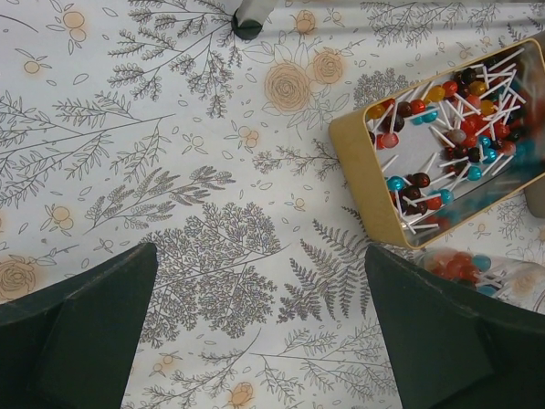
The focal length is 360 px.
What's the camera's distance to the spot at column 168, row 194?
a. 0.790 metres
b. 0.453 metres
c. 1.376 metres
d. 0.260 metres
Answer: d
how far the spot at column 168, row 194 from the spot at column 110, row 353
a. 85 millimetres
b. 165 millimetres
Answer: b
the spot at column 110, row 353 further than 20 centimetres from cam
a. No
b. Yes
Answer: a
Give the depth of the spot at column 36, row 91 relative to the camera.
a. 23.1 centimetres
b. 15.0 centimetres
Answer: a
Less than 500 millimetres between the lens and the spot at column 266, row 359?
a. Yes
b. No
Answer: a
